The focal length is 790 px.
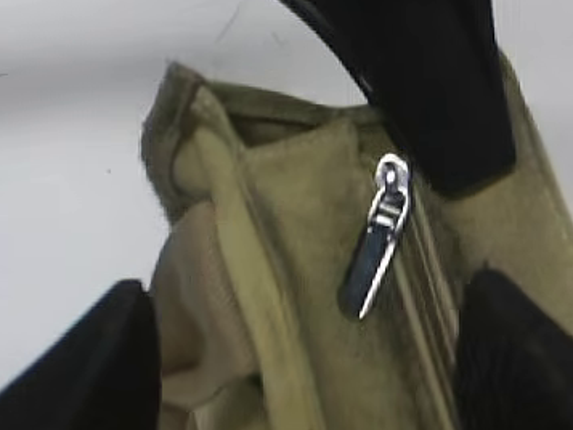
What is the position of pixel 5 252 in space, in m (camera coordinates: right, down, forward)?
(-0.143, 0.019, 0.413)

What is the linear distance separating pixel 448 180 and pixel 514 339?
12.1cm

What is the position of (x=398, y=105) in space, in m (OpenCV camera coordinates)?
(0.029, -0.029, 0.204)

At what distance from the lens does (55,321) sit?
39.5 cm

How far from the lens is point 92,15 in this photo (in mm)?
495

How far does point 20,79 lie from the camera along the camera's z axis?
46.8cm

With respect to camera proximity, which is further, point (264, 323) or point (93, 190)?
point (93, 190)

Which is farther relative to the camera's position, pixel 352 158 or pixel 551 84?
pixel 551 84

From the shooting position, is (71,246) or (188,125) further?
(71,246)

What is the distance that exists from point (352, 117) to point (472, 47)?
4.0 cm

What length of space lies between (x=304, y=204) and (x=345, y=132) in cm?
2.4

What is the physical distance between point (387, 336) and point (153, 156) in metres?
0.090

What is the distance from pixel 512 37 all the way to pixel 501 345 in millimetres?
420

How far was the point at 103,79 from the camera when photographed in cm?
47.0

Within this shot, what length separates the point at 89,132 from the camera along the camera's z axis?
0.451 meters

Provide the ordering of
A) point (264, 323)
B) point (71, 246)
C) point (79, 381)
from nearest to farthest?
1. point (79, 381)
2. point (264, 323)
3. point (71, 246)

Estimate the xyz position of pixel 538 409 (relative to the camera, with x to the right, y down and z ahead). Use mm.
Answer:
(28, 22, 88)

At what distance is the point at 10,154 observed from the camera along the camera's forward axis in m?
0.442

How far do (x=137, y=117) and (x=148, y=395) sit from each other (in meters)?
0.359

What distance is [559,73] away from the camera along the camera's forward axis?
0.470 metres

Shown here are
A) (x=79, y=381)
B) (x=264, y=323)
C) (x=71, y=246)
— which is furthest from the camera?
(x=71, y=246)

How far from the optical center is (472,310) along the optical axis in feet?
0.364

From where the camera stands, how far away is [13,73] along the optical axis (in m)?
0.471
